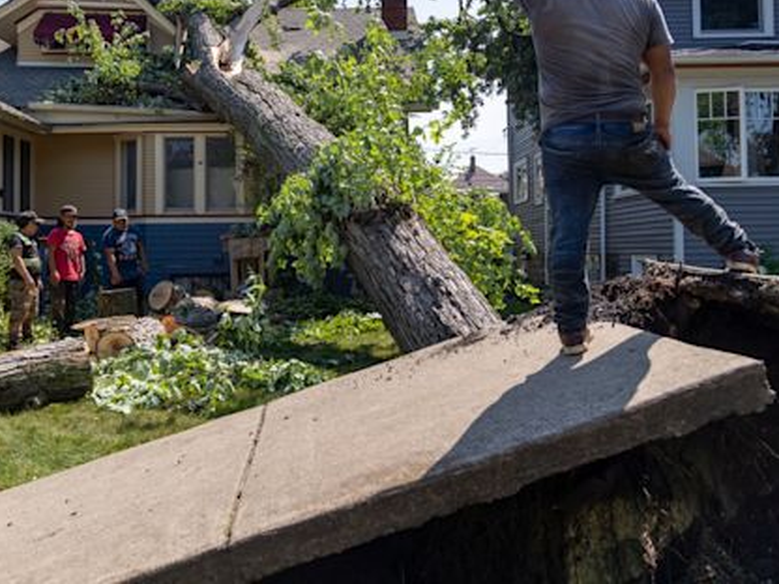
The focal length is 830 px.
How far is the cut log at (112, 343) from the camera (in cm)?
821.1
